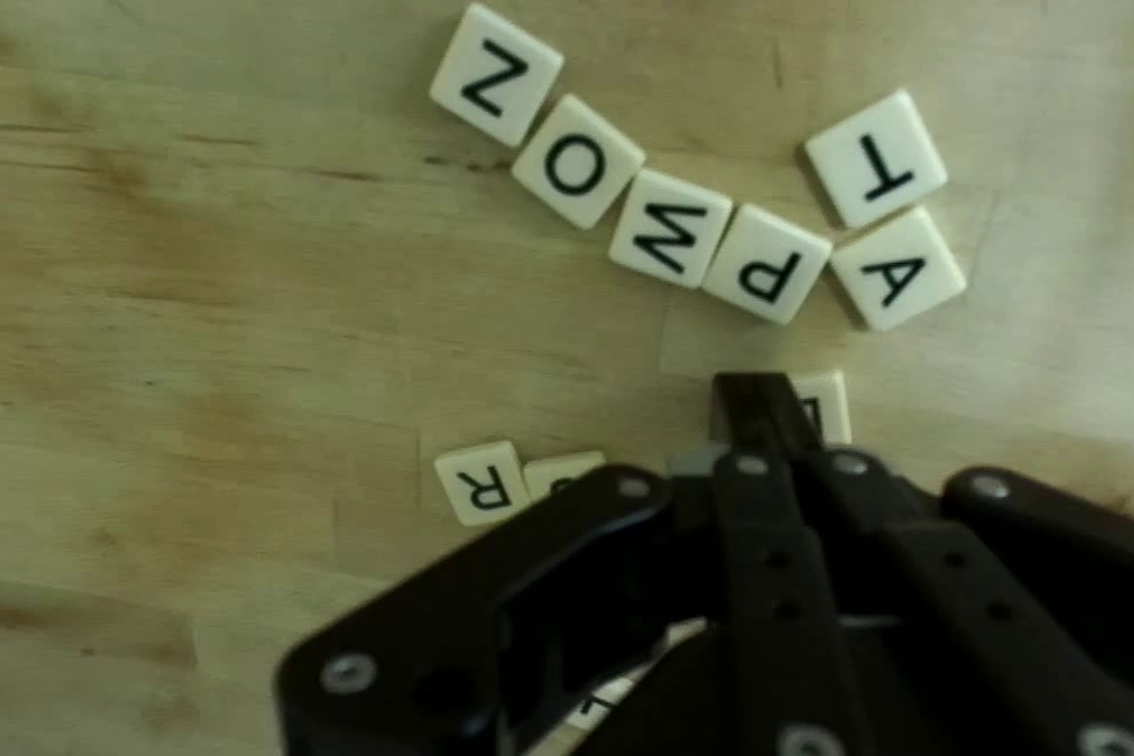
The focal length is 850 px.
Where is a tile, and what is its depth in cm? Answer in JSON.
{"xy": [503, 66], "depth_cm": 14.9}
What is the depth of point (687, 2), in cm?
14.4
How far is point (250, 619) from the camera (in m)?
0.23
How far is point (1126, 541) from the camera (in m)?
0.11
